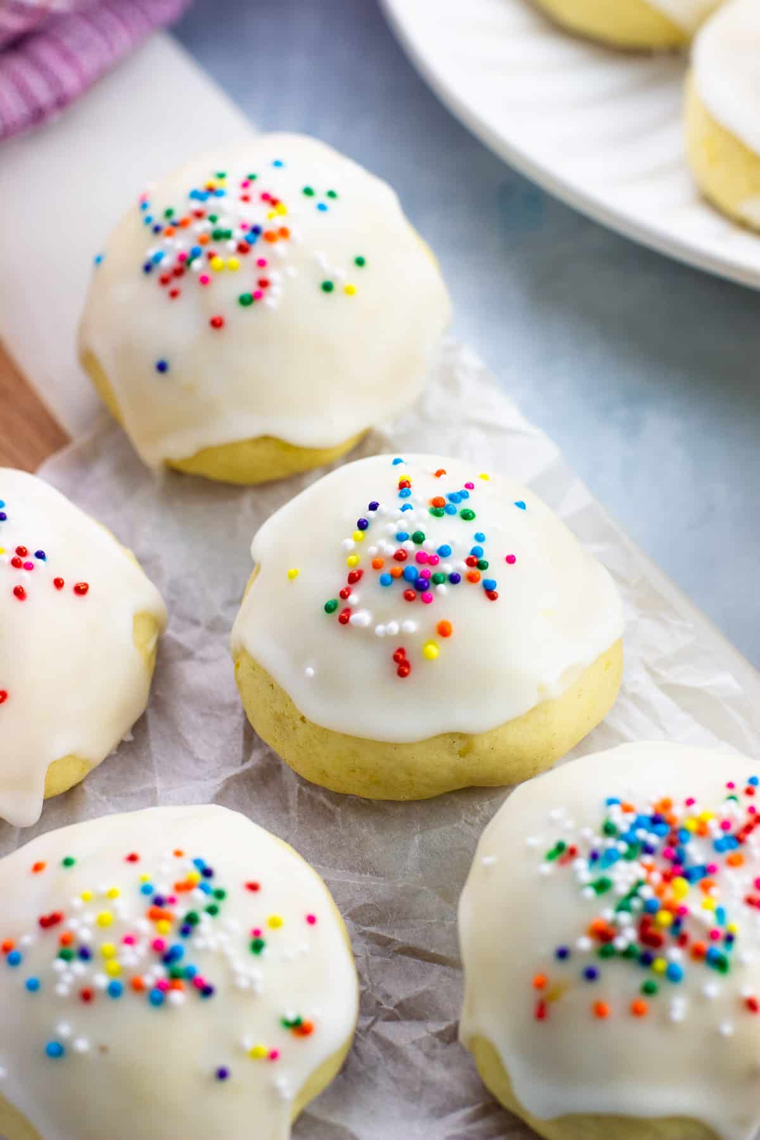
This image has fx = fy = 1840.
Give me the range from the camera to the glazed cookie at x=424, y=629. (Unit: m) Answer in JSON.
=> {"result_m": 0.220}
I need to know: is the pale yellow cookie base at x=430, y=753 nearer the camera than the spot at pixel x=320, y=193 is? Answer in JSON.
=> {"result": true}
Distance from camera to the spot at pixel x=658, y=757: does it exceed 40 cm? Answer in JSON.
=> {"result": false}
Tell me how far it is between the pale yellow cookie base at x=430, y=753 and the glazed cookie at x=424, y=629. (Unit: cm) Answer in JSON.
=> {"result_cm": 1.5}
